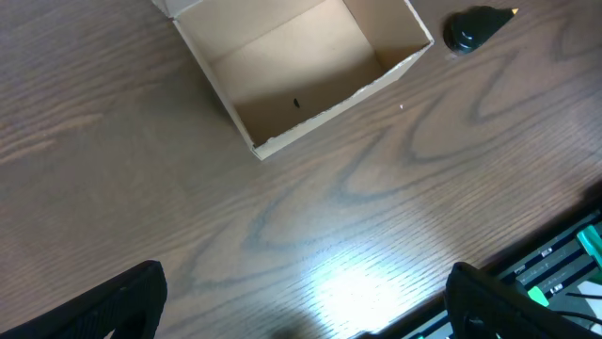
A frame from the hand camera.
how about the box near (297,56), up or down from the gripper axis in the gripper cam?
up
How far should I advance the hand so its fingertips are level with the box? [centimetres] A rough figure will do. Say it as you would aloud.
thirty-two centimetres
